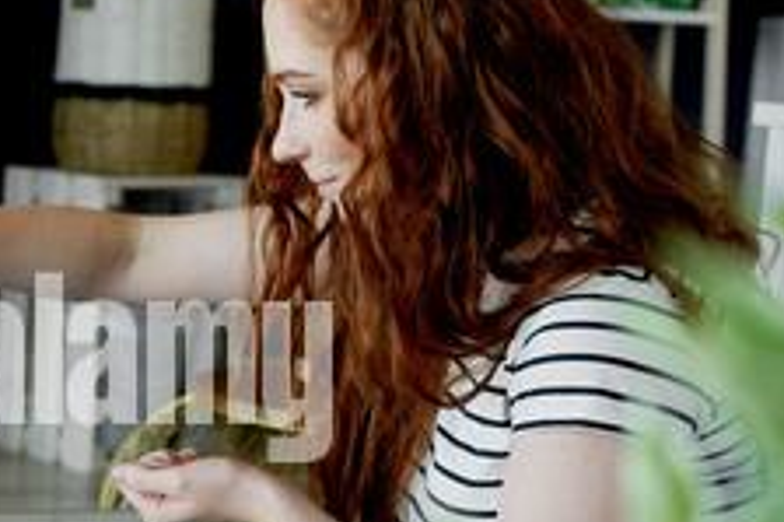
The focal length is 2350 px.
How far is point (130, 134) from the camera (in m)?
4.02
